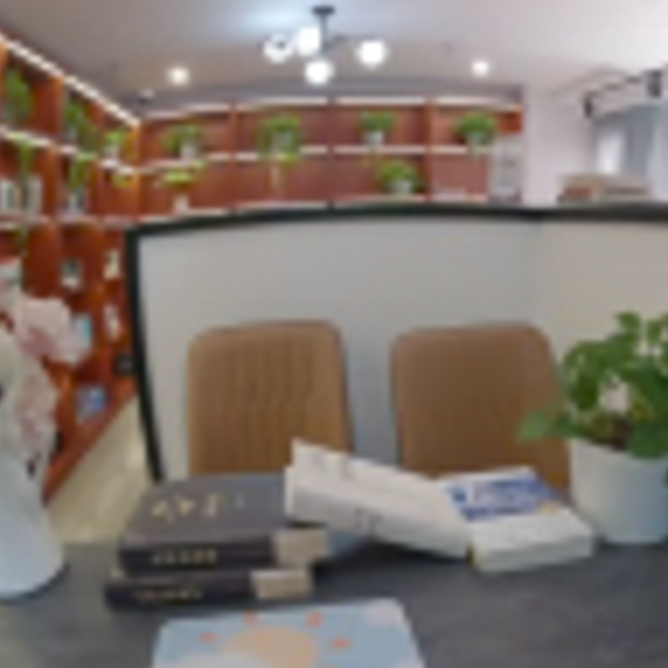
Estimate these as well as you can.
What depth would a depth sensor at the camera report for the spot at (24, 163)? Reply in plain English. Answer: 2.76 m from the camera.
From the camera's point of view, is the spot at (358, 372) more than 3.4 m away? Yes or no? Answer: no
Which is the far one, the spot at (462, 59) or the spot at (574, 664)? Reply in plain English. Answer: The spot at (462, 59) is more distant.
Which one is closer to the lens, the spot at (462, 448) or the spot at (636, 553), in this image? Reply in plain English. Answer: the spot at (636, 553)
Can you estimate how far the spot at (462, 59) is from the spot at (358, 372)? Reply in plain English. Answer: Approximately 3.07 m.
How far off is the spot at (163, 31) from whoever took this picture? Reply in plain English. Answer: I'd estimate 3.02 m.
